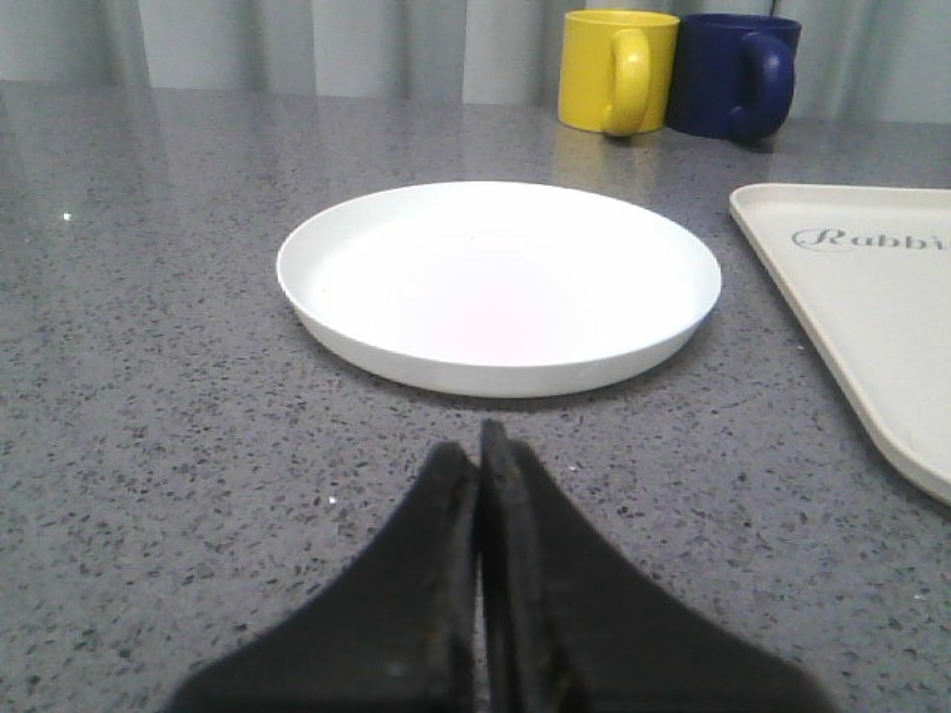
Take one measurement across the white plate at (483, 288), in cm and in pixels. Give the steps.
True size ≈ 17.0 cm
Edges: (280, 280), (717, 297)
Size in the image = √((717 - 280)² + (297 - 280)²) = 437 px
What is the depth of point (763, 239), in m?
0.352
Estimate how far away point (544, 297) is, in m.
0.318
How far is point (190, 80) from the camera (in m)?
0.674
